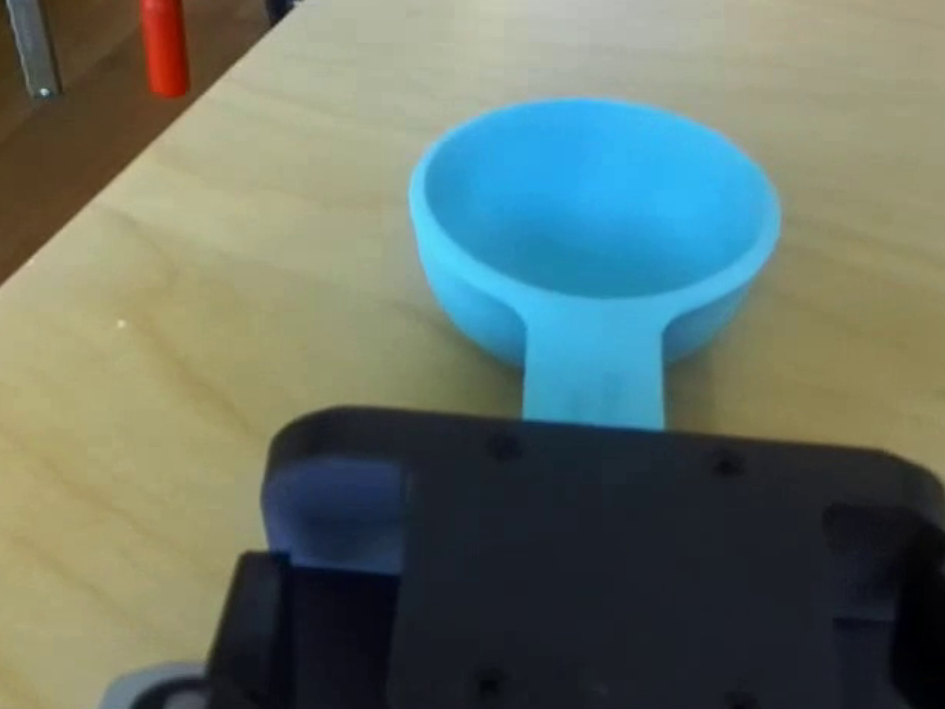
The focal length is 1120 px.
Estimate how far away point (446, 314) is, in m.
0.242
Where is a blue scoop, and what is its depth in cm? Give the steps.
Position in the image: (596, 215)
Edge pixels: (428, 152), (712, 333)
Size in the image = √((712 - 428)² + (333 - 152)²) = 337 px
Physical size ≈ 6.6 cm
Distance from the camera = focal length · physical size / size in the image = 1120 · 6.6 / 337 = 21.9 cm
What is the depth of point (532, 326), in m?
0.198
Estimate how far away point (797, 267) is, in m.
0.253
